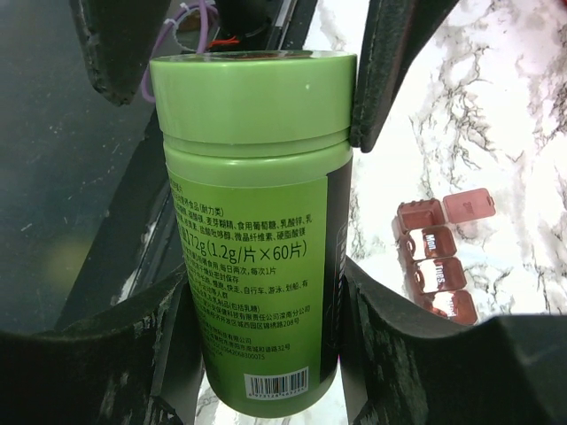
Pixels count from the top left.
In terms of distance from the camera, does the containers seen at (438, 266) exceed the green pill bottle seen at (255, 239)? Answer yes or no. yes
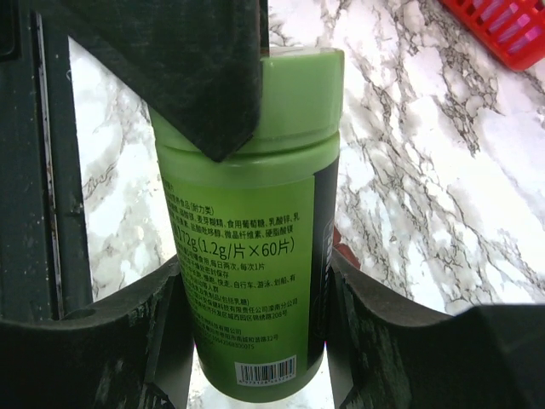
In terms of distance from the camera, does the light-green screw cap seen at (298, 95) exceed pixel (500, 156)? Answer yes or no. no
